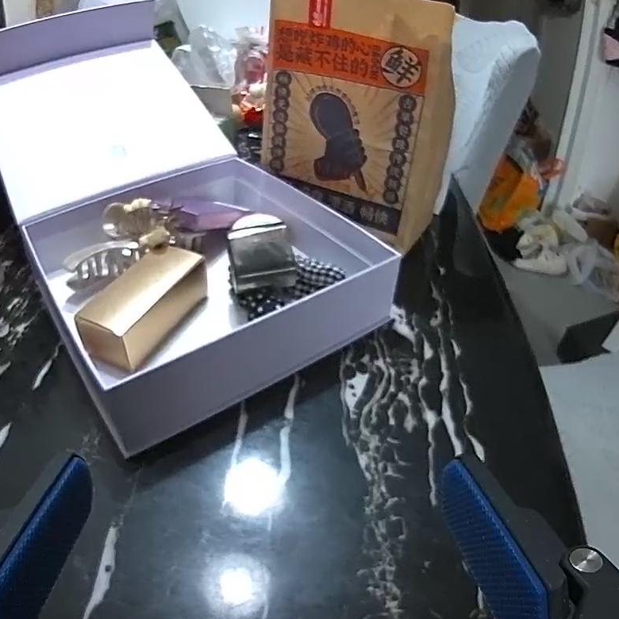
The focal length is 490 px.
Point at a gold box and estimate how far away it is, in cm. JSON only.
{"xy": [124, 324], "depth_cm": 30.3}
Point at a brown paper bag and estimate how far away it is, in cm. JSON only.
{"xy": [358, 120], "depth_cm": 37.8}
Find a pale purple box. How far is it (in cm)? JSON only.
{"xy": [89, 113], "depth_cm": 44.0}
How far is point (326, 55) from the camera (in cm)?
35.8
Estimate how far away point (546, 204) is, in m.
1.819
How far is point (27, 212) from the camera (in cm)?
38.0
